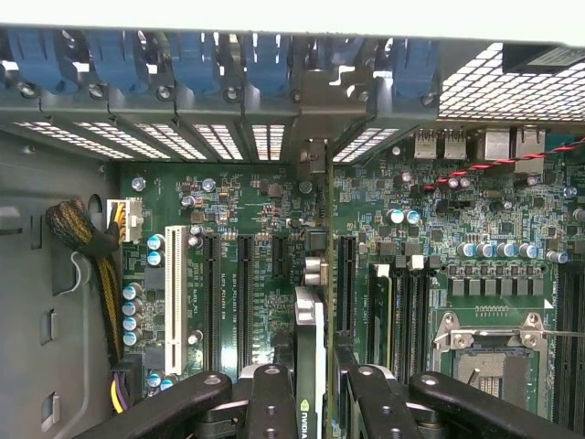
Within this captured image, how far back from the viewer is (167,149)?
17.5cm

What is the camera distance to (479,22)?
0.07 m

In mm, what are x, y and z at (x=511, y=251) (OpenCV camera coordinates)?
(136, 17, 220)

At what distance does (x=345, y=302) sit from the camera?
22.0 centimetres

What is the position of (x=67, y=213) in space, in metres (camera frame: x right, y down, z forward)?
(-0.094, -0.004, 0.149)

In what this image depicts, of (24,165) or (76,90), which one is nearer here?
(76,90)

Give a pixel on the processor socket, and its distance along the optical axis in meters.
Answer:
(485, 338), 0.227 meters

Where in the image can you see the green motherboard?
(257, 201)

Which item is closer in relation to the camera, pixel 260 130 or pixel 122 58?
pixel 122 58

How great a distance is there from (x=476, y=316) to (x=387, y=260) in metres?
0.07

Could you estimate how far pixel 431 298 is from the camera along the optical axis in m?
0.23

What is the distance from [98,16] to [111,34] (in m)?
0.03

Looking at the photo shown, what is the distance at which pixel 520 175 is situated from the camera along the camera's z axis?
21.4 centimetres

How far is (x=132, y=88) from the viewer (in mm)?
104

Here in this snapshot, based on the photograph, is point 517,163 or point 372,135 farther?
point 517,163

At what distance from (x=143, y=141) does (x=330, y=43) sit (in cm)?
9.2

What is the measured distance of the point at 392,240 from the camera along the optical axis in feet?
0.73

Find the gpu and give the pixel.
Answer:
(310,319)

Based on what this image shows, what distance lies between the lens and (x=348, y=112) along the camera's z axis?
0.11 metres

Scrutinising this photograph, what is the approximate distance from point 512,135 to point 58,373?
0.865 feet
